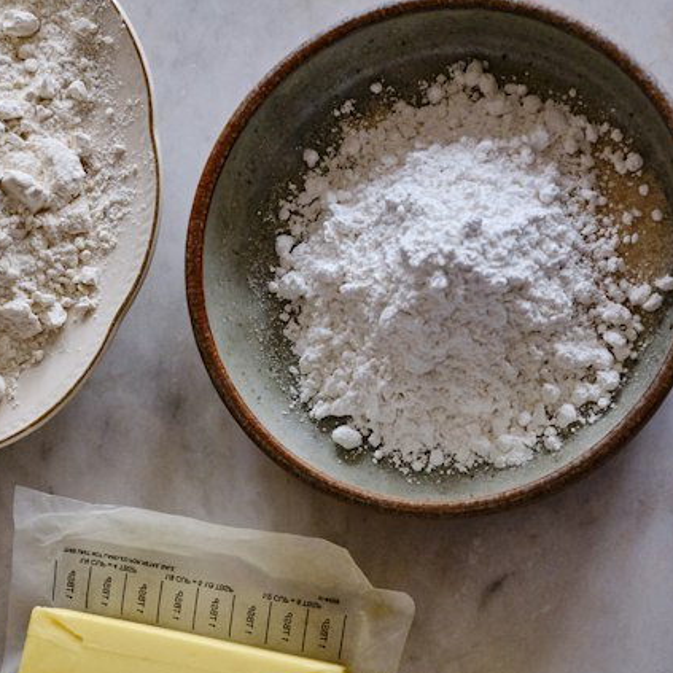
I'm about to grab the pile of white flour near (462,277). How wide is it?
0.138m, roughly.

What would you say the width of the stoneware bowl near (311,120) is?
My estimate is 0.187m.

